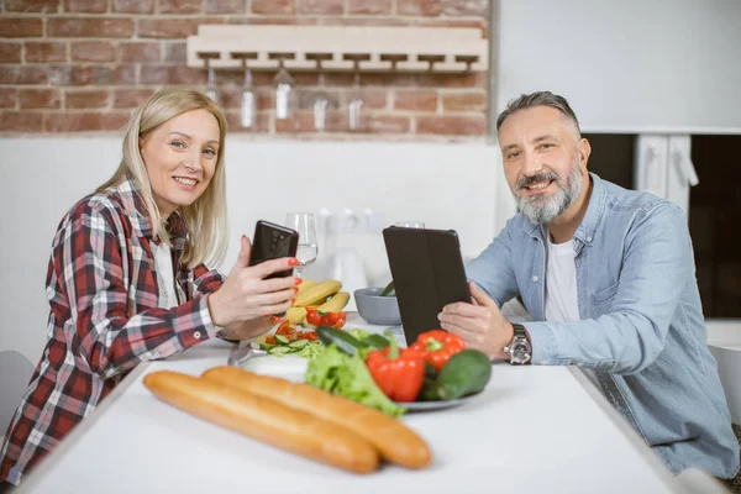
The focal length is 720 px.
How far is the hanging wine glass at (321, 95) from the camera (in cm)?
302.7
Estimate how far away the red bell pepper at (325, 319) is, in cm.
157.9
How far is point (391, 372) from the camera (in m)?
0.95
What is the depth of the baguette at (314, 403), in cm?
83.2
